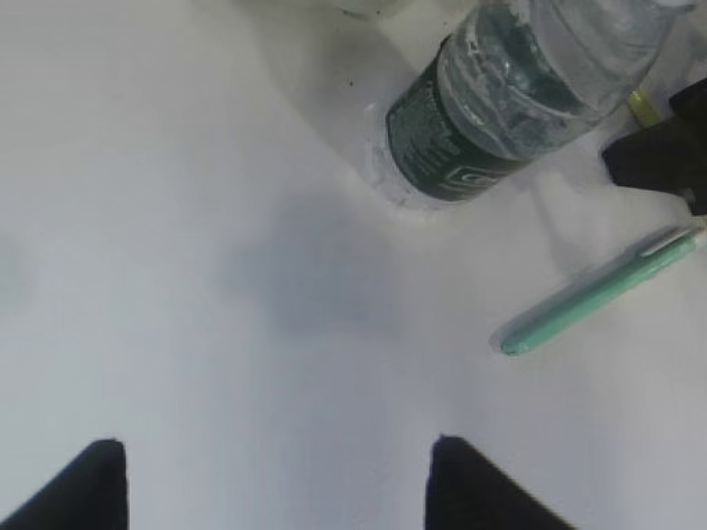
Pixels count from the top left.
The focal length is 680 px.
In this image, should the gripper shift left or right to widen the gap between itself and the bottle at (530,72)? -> left
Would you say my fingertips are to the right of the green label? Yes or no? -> no
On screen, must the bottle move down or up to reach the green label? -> down
